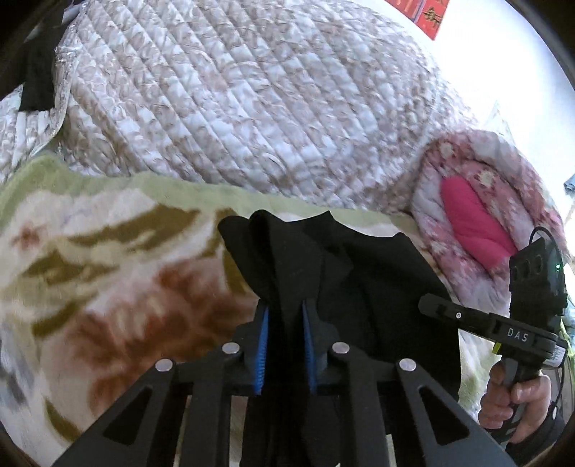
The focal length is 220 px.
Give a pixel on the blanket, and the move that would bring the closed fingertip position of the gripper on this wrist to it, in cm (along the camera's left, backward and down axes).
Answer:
[107, 259], offset (19.4, -5.7, -2.2)

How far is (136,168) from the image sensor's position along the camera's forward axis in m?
0.30

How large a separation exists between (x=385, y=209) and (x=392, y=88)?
32.8cm

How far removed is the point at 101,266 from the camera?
17.8 cm

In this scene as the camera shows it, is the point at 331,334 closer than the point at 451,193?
Yes

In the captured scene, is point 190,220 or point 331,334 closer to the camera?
point 331,334

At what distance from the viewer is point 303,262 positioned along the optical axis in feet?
0.45

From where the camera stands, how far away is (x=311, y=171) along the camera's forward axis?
0.41m

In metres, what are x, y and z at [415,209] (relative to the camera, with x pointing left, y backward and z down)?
(-0.367, -0.537, -0.107)

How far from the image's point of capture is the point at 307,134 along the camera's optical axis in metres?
0.37

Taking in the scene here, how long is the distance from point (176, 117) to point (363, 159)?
37.9 cm

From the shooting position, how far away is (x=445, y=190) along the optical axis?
437 mm

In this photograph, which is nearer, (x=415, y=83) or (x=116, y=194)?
(x=116, y=194)

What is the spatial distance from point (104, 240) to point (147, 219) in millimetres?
68

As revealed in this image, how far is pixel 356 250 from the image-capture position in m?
0.18

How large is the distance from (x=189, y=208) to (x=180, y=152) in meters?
0.11

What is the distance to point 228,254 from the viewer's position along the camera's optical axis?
0.27 meters

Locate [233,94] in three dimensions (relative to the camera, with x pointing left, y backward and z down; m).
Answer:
(0.085, -0.304, -0.259)
